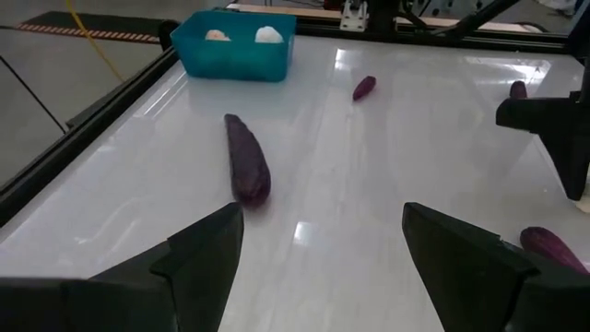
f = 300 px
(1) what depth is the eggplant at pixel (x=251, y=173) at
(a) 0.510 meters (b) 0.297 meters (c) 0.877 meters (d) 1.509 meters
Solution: (b)
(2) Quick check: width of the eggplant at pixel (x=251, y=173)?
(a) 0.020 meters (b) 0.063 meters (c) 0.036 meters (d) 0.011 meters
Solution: (c)
